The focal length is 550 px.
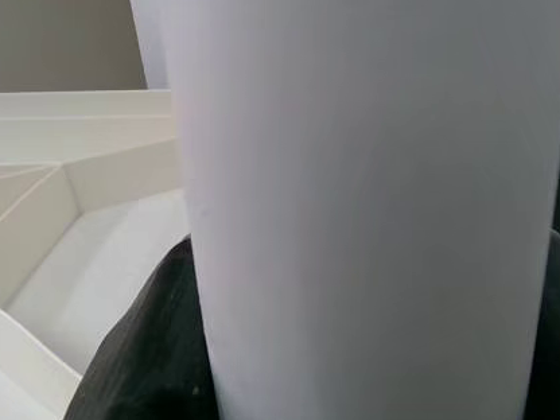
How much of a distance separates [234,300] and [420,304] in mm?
18

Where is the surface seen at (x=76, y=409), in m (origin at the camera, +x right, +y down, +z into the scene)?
(-0.022, 0.021, 0.061)

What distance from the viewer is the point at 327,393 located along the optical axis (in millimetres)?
56

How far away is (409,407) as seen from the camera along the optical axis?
0.056 metres

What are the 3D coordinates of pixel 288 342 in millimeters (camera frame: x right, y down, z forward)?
(1, 13, 55)

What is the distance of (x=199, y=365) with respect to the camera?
0.202ft

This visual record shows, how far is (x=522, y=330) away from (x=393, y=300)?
0.052ft

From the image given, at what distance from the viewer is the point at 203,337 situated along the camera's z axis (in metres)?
0.064

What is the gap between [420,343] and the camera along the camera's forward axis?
5.4 centimetres

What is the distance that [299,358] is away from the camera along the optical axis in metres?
0.055

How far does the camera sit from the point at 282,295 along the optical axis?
54 millimetres

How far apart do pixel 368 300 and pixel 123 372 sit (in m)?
0.028

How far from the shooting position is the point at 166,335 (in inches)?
2.49

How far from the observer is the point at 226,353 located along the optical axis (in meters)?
0.060

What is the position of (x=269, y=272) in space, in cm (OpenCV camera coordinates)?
(-0.1, 0.6, 5.4)
